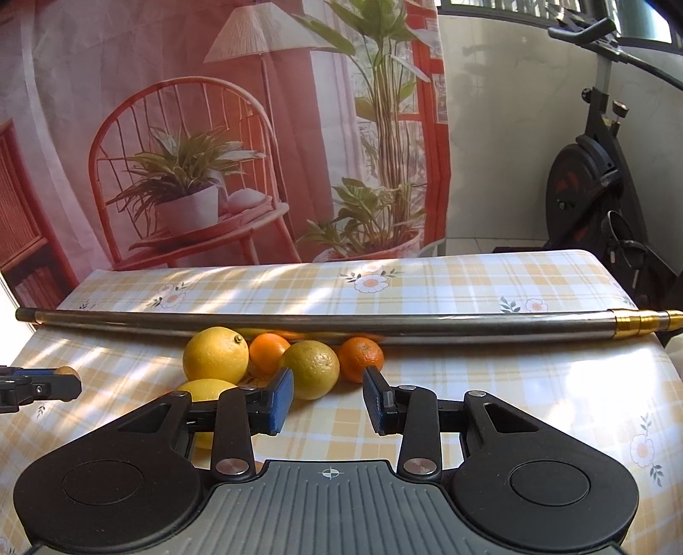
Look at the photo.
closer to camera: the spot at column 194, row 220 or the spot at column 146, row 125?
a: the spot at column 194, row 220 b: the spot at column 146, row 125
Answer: b
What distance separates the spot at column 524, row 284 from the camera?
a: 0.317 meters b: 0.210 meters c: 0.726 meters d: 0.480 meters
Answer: a
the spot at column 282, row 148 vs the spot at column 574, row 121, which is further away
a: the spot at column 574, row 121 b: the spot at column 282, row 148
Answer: a
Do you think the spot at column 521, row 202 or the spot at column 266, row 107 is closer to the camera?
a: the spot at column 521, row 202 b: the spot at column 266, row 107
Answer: b
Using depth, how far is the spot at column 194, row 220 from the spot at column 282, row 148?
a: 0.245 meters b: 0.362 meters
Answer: a
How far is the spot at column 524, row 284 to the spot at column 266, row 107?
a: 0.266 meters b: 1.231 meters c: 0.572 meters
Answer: c
